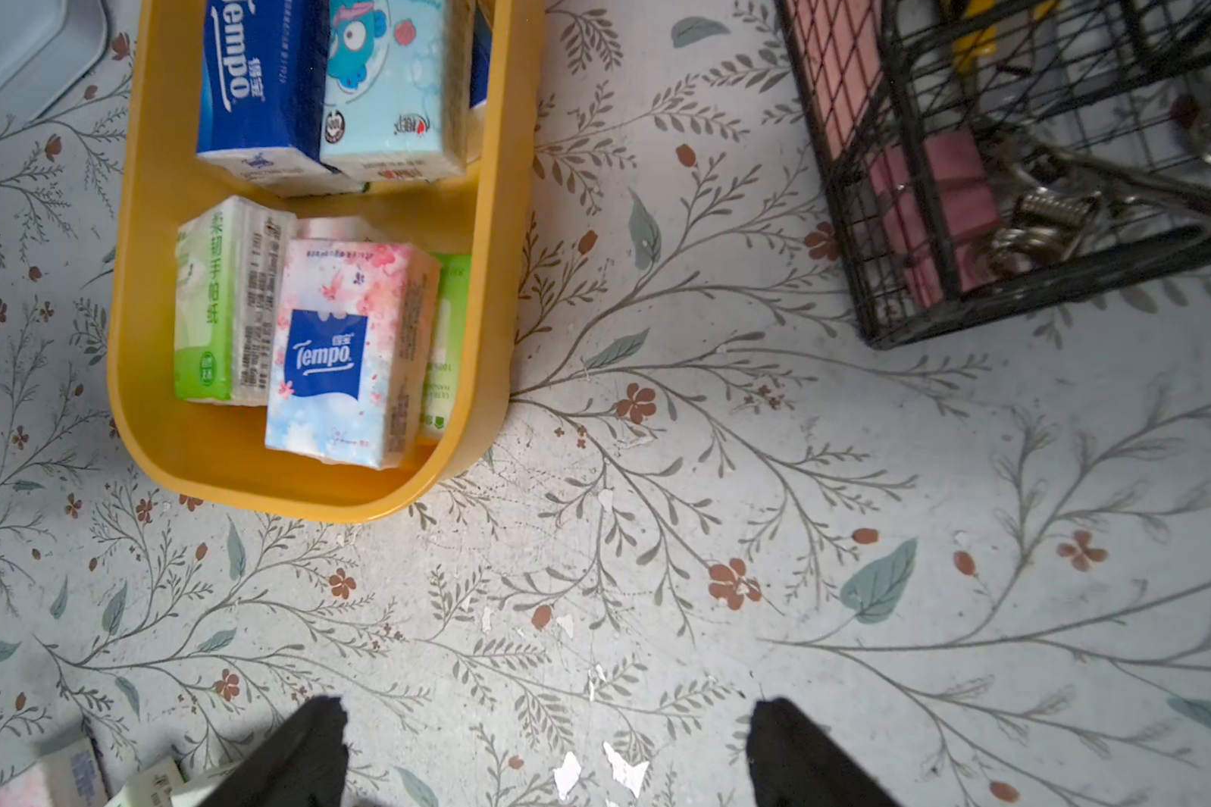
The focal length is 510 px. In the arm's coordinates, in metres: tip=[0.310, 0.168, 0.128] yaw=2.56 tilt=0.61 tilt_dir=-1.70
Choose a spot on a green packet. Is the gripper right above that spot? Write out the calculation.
Green packet: pixel (229, 245)
Going straight down, the gripper lands at: (641, 587)
Error right in the picture ~ -0.145 m
Error up in the picture ~ 0.122 m
Picture right, in the arm's axes = (cos(yaw), sin(yaw)) = (cos(2.56), sin(2.56)) = (-0.836, 0.549)
Picture up, in the arm's axes = (-sin(yaw), cos(yaw)) = (-0.549, -0.836)
Move = error right * picture right + error up * picture up = -0.145 * (-0.836, 0.549) + 0.122 * (-0.549, -0.836) = (0.054, -0.182) m
Goal = tip + move = (0.310, 0.168) + (0.054, -0.182) = (0.364, -0.014) m
Length of the move = sqrt(0.054**2 + (-0.182)**2) = 0.190 m
Lined up (within 0.02 m)? 0.190 >= 0.02, so no
